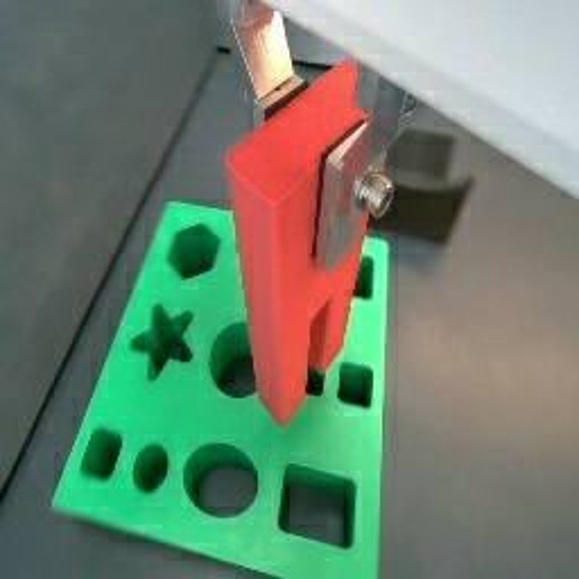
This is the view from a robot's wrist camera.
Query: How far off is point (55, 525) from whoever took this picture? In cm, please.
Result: 29.0 cm
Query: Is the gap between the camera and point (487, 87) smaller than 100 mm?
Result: yes
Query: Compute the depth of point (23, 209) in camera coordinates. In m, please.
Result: 0.321 m
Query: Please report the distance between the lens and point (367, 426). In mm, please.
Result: 272 mm
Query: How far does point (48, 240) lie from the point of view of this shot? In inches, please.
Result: 13.4 in
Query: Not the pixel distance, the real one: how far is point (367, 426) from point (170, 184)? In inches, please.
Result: 13.1 in
